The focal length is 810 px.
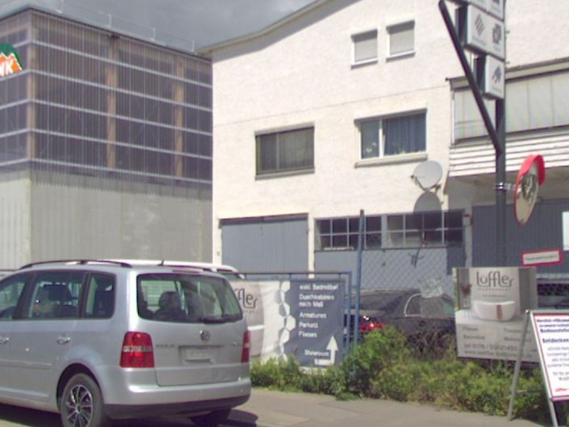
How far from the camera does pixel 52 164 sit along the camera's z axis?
3419 cm

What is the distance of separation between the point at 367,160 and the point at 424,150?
79.4 inches

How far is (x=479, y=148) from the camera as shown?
20605 mm

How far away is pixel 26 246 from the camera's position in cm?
3339

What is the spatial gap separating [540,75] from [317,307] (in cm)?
1165

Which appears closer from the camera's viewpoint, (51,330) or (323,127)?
(51,330)

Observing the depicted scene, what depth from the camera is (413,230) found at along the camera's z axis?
25.1 metres

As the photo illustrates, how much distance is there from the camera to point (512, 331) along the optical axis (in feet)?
28.8

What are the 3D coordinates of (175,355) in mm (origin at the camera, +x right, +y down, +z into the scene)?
(-973, 1235, 7157)

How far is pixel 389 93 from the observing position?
23.9 m

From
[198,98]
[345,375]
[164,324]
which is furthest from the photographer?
[198,98]

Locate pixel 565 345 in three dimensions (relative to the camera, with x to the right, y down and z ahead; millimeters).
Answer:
(3366, 1538, 9714)

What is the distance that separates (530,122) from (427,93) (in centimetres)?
406

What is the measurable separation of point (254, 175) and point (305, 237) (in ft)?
9.74

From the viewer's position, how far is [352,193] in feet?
80.6

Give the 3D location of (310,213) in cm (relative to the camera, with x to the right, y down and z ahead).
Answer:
(82, 2, 2554)

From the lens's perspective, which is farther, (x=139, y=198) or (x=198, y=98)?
(x=198, y=98)

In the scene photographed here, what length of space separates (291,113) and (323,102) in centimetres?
130

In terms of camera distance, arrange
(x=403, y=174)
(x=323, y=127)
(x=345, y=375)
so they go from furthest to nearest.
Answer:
(x=323, y=127)
(x=403, y=174)
(x=345, y=375)

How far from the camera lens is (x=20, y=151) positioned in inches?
1342

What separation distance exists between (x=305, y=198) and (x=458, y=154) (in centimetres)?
619

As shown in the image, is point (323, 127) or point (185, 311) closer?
point (185, 311)

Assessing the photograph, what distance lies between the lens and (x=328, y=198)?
25152 millimetres
